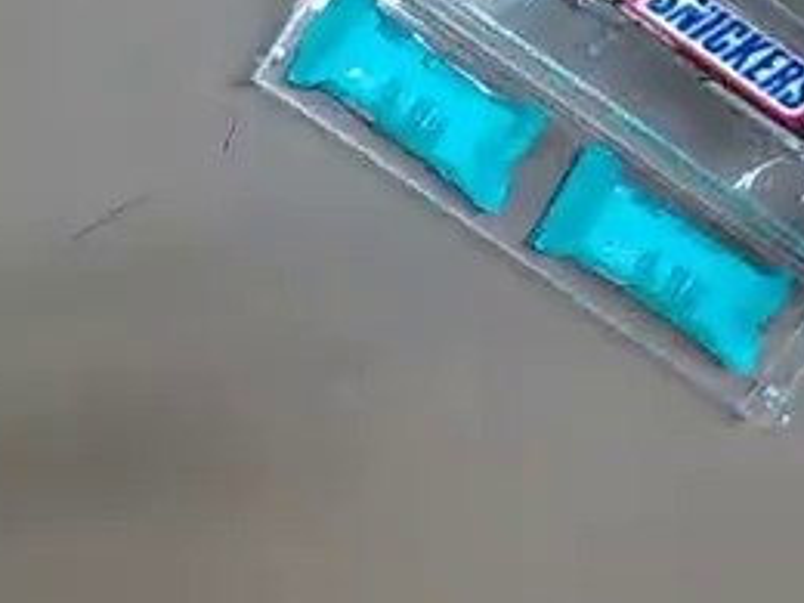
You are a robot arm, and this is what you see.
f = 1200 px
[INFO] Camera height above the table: 59cm
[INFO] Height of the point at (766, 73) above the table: 10cm
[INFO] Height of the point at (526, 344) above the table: 0cm
